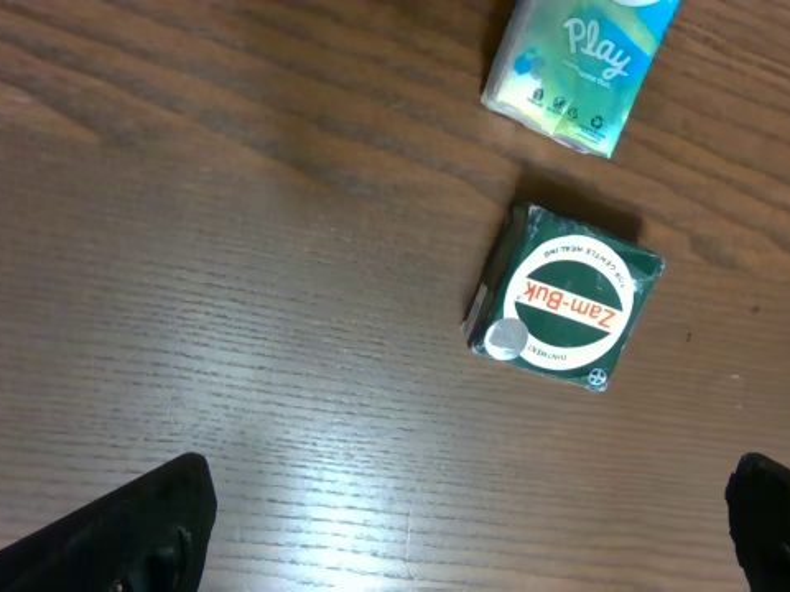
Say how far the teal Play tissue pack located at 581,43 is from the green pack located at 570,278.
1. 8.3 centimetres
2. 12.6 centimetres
1
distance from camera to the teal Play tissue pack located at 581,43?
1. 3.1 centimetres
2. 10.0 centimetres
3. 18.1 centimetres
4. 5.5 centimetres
3
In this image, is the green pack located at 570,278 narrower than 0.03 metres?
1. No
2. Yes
1
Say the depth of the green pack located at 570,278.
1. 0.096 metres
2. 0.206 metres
2
